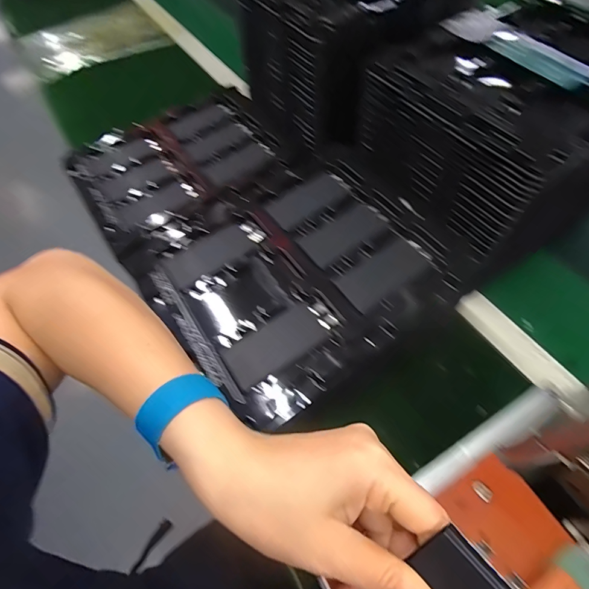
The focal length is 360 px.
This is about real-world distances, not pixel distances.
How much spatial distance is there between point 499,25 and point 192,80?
746 millimetres

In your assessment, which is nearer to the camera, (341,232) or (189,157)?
(341,232)

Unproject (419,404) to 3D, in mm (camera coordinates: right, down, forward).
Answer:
(134, 118, 391)

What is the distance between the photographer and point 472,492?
9.42 inches

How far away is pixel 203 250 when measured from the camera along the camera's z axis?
1.192 feet

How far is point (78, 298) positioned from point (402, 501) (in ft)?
0.773

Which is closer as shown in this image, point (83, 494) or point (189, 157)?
point (83, 494)

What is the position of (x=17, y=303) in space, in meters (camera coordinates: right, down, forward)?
(-0.185, 0.006, 0.244)

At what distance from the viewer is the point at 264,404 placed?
0.279 metres

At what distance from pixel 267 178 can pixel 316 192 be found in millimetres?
76

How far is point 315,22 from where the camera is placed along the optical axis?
40.9 cm

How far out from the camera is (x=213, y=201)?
0.440m

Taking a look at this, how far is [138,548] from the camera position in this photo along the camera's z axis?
418mm

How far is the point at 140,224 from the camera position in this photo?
17.09 inches

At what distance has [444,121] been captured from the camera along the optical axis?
33.1 cm

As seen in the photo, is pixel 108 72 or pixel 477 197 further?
pixel 108 72

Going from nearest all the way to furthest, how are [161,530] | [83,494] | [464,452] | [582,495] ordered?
[582,495], [464,452], [83,494], [161,530]

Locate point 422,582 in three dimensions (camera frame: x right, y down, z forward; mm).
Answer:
(57, 129, 165)

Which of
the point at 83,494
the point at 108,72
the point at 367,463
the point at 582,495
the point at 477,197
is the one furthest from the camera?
the point at 108,72

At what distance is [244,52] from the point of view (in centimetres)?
59.5

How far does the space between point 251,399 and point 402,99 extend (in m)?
0.314

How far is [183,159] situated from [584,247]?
59.9cm

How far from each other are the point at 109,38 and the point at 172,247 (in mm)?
916
